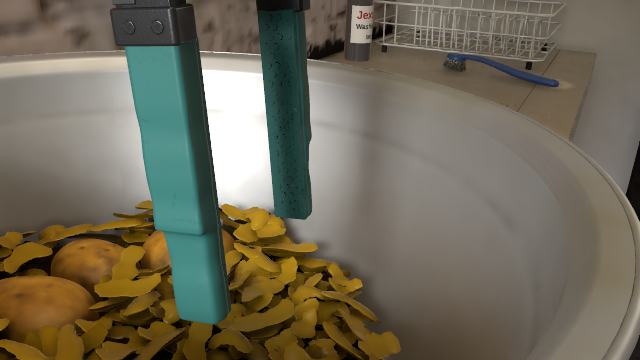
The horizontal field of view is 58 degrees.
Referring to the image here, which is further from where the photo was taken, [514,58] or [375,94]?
[514,58]

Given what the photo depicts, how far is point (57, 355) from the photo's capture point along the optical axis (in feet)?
1.016

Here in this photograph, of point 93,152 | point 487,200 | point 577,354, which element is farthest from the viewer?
point 93,152

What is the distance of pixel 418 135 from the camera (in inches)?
15.55

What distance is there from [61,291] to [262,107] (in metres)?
0.202

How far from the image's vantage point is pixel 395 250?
40.2 centimetres

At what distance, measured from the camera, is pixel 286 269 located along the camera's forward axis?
398 mm

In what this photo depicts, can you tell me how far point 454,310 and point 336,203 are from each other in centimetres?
14.0

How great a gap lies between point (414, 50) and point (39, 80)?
118.8cm

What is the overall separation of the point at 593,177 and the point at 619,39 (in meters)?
1.484

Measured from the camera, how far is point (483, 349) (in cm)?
28.2

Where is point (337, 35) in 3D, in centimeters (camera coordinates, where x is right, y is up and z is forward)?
(4.3, 35.4, 142.9)

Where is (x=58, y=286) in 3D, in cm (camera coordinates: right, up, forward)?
(-16.4, -6.7, 36.5)

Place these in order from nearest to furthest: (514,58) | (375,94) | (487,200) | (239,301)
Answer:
1. (487,200)
2. (239,301)
3. (375,94)
4. (514,58)

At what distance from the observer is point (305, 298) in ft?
1.211

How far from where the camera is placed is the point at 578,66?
4.532ft

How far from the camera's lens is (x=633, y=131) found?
5.202ft

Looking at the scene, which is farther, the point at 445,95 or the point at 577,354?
the point at 445,95

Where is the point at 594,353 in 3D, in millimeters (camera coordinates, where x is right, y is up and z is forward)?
(68, -43, 144)

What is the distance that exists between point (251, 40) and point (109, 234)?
713mm

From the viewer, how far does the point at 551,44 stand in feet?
5.263

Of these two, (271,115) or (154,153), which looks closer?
(154,153)

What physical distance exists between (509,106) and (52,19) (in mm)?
734
